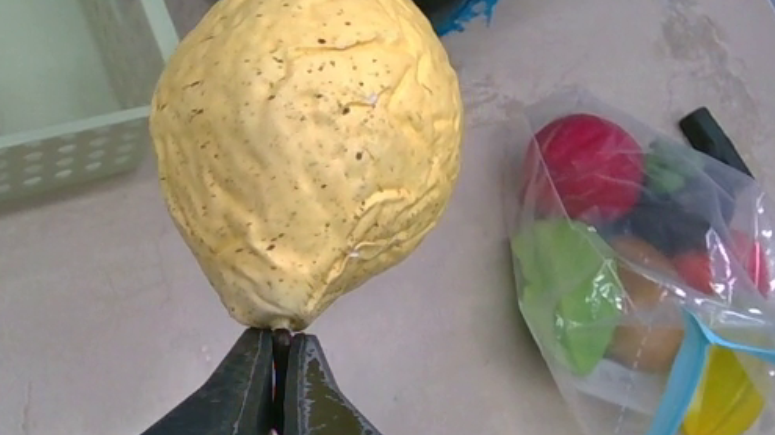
the yellow fake fruit at (x=306, y=100)_width ... 7 cm
greater camera distance (the yellow fake fruit at (x=306, y=100), the bag) ... the bag
